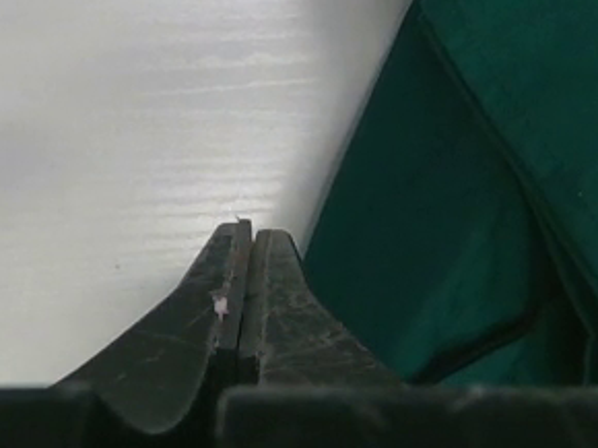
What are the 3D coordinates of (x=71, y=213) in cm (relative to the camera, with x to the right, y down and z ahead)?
(-6.3, -0.3, 22.1)

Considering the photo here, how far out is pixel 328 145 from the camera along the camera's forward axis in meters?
0.243

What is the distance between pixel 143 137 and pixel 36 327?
62 mm

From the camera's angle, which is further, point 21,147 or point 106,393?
point 21,147

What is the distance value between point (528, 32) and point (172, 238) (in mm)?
116

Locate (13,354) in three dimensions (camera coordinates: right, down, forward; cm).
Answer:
(-8.0, 3.6, 22.9)

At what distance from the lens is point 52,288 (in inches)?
8.92

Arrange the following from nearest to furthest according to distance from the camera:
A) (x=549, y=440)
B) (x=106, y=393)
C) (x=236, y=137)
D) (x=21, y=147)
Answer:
(x=549, y=440)
(x=106, y=393)
(x=21, y=147)
(x=236, y=137)

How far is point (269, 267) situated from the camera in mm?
118

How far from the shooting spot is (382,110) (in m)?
0.232

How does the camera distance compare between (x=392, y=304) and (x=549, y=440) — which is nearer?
(x=549, y=440)

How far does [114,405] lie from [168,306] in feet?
0.103

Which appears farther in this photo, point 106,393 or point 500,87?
point 500,87

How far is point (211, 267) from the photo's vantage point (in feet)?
0.390

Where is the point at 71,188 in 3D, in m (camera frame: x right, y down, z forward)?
(-0.062, -0.010, 0.219)

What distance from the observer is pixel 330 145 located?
0.243 meters

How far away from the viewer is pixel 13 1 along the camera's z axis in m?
0.196

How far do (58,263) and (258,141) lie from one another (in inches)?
2.59

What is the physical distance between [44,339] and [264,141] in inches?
3.32

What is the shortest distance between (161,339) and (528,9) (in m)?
0.164

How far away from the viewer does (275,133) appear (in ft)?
0.771

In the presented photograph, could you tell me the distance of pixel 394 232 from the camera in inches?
9.15

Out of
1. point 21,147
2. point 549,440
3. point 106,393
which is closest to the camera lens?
point 549,440
